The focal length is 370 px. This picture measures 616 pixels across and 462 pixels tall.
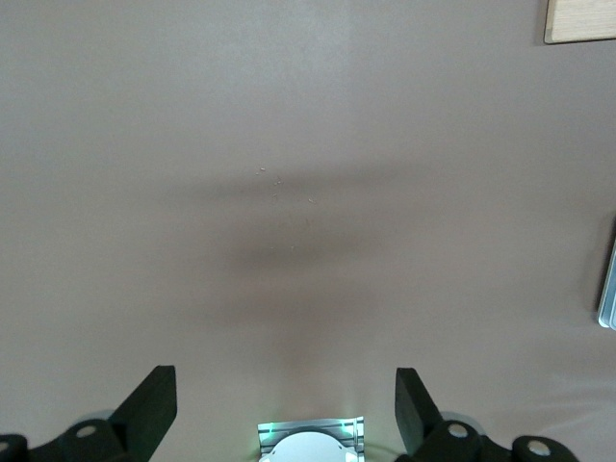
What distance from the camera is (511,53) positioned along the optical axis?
1.577 ft

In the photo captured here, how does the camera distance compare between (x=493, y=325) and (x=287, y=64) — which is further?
(x=493, y=325)

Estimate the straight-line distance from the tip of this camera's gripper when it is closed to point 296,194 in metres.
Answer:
0.39

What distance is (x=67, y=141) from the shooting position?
49.4 cm

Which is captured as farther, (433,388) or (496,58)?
(433,388)

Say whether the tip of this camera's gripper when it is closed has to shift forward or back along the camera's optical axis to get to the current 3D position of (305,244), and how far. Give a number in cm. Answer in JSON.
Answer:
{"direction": "forward", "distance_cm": 39.7}

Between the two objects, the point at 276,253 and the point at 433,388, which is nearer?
the point at 276,253

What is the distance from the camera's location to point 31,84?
1.535ft

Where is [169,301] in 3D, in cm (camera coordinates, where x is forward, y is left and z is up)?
(58.5, 22.2, -10.5)

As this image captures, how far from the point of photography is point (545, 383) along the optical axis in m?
0.68

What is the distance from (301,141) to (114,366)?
486 mm

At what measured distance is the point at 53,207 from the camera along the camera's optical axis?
524 mm

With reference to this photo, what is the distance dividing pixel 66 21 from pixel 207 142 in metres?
0.21

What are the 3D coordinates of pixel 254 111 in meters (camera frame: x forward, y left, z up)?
(0.491, 0.074, 0.164)

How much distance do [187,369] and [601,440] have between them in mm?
811

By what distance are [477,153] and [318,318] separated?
34.6cm

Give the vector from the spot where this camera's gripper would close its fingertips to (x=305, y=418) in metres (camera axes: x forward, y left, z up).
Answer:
(0.519, 0.000, -0.275)

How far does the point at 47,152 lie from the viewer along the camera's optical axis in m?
0.50

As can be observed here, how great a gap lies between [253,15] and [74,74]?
0.780 ft

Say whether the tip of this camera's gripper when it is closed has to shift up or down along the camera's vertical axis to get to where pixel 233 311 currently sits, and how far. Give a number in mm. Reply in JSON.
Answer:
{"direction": "down", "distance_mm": 60}

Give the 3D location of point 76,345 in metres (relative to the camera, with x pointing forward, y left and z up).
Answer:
(0.606, 0.384, -0.180)

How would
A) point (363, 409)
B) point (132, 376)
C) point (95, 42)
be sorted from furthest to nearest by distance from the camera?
point (363, 409), point (132, 376), point (95, 42)

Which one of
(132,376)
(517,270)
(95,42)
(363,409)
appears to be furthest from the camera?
(363,409)

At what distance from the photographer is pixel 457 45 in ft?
1.56

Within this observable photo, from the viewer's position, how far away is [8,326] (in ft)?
1.93

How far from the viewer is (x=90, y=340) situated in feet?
1.98

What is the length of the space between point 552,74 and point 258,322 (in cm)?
55.3
